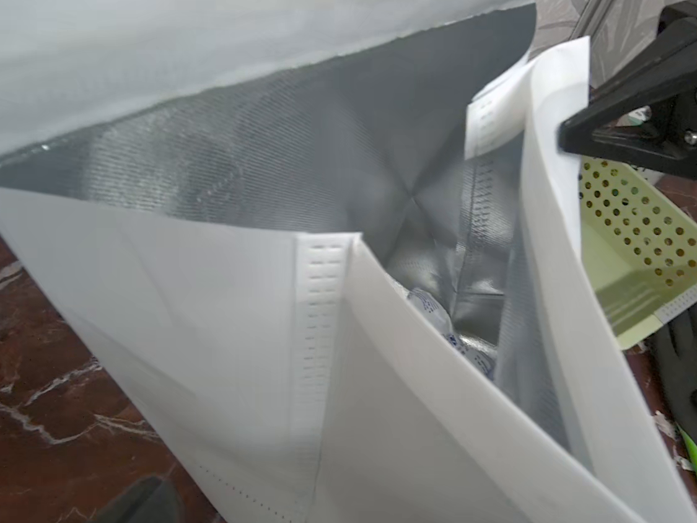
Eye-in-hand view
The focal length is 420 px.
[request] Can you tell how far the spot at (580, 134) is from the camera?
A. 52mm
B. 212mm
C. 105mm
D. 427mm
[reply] B
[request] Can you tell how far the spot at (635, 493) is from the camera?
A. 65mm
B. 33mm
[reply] A
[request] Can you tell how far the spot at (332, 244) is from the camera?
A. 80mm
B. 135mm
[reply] A
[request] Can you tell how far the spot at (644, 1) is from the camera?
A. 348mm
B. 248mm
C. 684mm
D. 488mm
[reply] C
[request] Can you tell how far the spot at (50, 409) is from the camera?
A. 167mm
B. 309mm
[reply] B
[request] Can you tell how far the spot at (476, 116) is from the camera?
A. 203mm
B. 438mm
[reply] A
